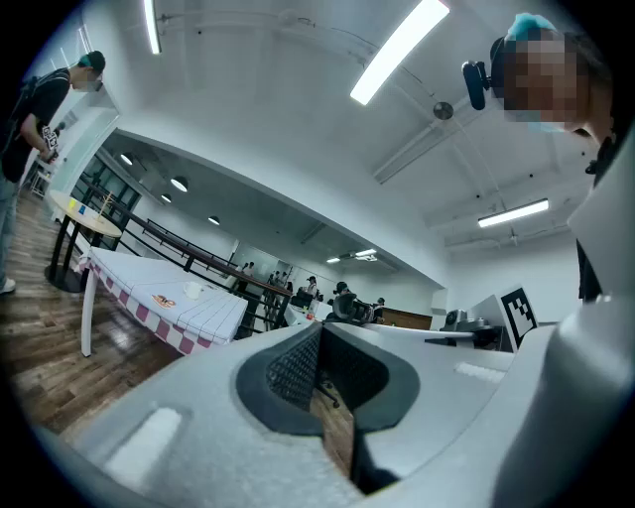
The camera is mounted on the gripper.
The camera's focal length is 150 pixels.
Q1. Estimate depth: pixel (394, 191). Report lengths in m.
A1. 2.221 m

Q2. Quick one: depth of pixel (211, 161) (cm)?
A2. 135.2 cm

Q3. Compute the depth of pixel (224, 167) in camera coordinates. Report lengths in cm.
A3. 140.3 cm

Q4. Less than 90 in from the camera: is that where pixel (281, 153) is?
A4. yes

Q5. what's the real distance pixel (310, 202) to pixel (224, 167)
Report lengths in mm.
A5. 1081 mm

